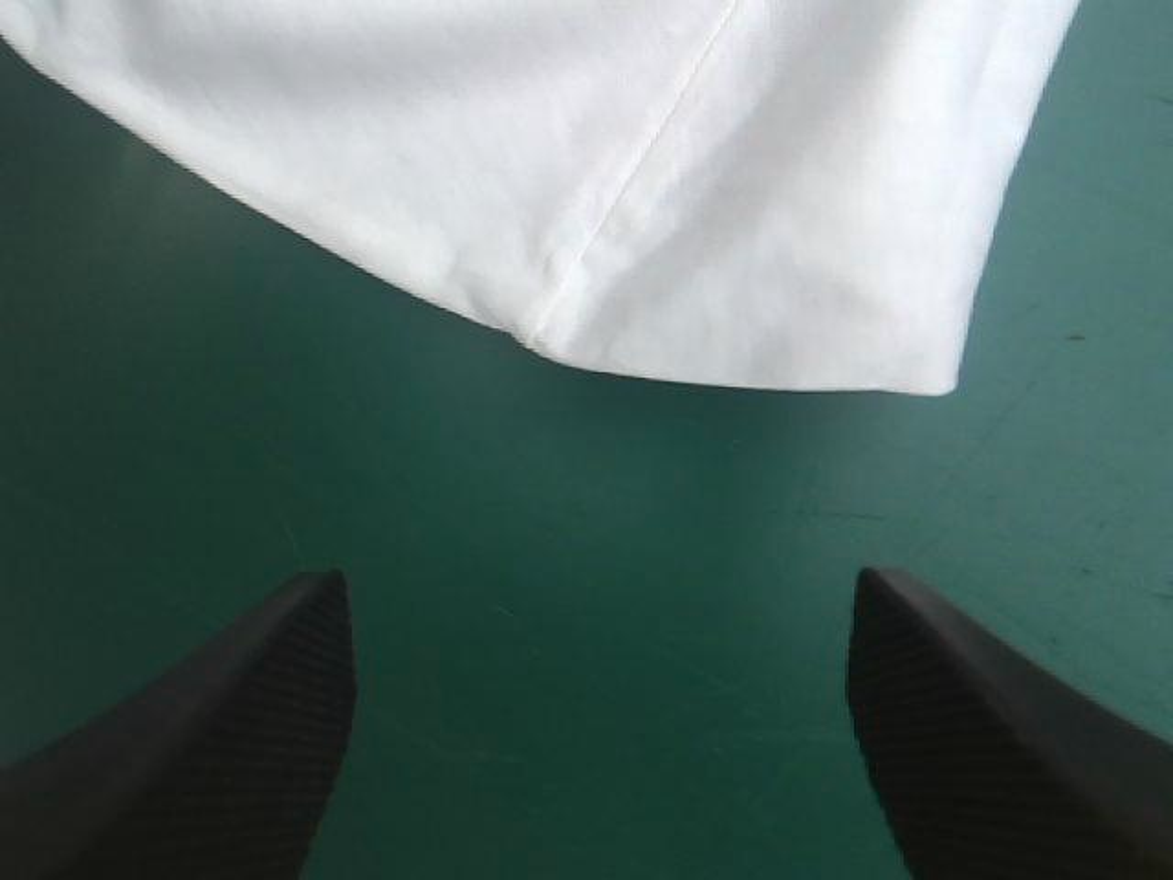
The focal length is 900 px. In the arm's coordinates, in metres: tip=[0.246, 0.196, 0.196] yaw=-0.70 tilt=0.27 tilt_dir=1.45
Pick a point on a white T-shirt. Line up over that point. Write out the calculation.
White T-shirt: at (686, 191)
Spot straight below the gripper: (655, 459)
Gap right in the image ~ 0.006 m
Gap up in the image ~ 0.068 m
Image right, in the arm's axes = (cos(yaw), sin(yaw)) = (cos(-0.70), sin(-0.70)) = (0.765, -0.644)
Image up, in the arm's axes = (-sin(yaw), cos(yaw)) = (0.644, 0.765)
Move = gap right * image right + gap up * image up = 0.006 * (0.765, -0.644) + 0.068 * (0.644, 0.765) = (0.048, 0.048) m
Goal = tip + move = (0.246, 0.196) + (0.048, 0.048) = (0.294, 0.244) m
Length of the move = sqrt(0.048**2 + 0.048**2) = 0.068 m
Already lined up (within 0.02 m)? 0.068 >= 0.02, so no
